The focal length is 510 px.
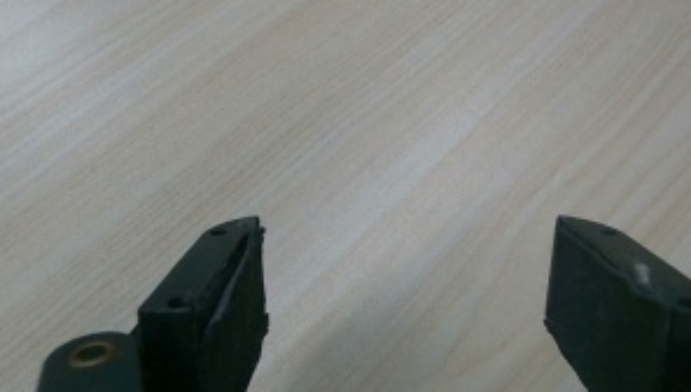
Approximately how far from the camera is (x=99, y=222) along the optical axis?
0.155 m

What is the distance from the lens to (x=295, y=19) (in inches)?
7.46

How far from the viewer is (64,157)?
16.6 centimetres

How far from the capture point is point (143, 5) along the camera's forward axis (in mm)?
196

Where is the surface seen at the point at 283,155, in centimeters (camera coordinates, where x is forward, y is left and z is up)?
(16.4, 2.0, 1.3)

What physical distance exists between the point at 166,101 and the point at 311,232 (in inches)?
2.76

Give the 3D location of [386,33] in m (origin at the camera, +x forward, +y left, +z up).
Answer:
(0.185, -0.015, 0.058)

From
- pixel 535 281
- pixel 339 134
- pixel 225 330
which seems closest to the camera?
pixel 225 330

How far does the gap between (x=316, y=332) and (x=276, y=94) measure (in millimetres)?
82

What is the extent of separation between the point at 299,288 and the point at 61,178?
85 mm

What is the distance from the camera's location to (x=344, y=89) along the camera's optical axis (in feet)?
0.571

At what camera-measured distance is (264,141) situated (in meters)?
0.166

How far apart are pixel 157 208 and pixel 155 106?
0.039 metres

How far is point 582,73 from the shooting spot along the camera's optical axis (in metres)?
0.174

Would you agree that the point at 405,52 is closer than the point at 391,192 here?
No

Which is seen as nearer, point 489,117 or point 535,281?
point 535,281

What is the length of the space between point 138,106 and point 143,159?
2.2 centimetres

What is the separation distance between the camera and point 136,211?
156 mm

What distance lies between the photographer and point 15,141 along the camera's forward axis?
170 millimetres

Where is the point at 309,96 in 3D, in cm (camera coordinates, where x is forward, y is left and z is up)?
(17.3, 1.2, 3.3)

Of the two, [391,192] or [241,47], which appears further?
[241,47]

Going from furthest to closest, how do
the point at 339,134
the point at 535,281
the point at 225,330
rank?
the point at 339,134, the point at 535,281, the point at 225,330

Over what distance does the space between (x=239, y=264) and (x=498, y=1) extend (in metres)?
0.155
